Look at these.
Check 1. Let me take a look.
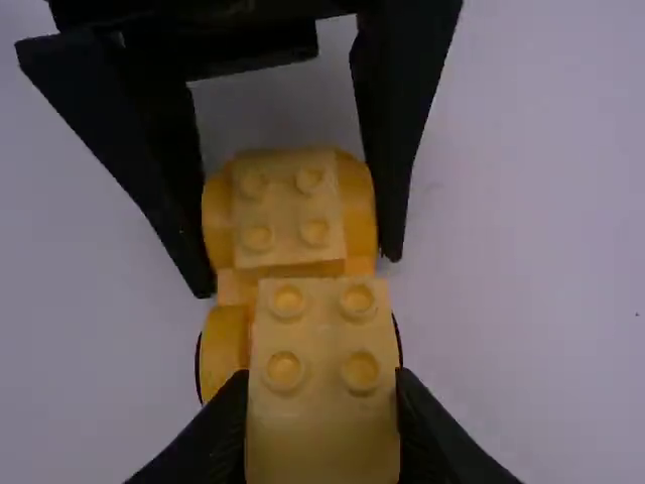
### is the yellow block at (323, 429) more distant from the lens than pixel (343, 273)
No.

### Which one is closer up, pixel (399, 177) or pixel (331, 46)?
Pixel (399, 177).

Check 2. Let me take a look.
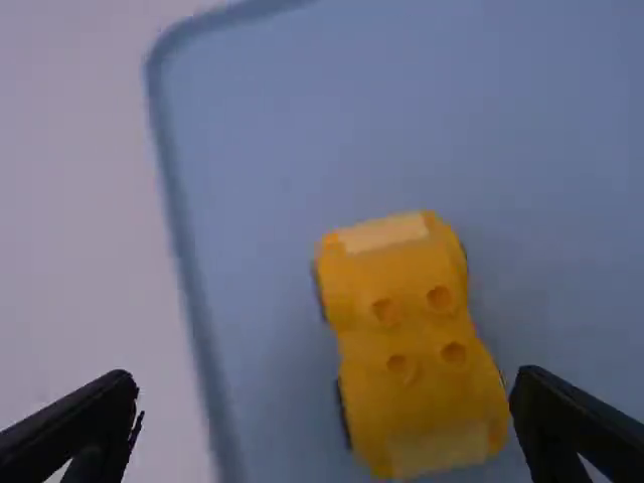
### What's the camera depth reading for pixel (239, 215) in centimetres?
About 20.3cm.

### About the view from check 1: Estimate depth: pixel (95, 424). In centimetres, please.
About 13.2cm.

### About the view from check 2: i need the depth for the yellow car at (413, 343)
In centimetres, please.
About 12.5cm.

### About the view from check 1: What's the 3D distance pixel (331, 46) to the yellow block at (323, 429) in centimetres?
About 16.9cm.

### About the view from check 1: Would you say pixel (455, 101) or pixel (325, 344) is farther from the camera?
Pixel (455, 101).

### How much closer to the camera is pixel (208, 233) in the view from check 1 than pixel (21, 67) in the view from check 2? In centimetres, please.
12.5cm.

